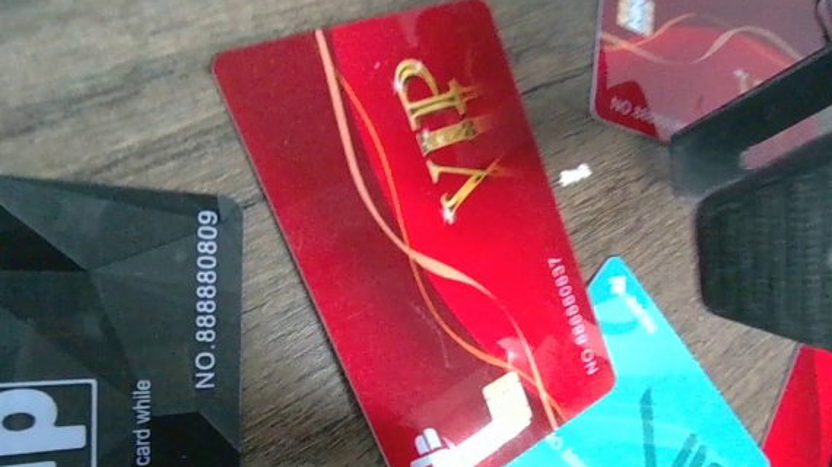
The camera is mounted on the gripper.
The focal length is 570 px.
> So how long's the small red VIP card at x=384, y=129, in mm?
85 millimeters.
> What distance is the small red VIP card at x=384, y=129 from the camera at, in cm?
10.0 centimeters.
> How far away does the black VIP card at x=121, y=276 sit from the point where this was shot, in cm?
8.1 centimeters.
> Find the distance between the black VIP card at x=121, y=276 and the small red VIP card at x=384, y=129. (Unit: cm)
4.8 centimeters.
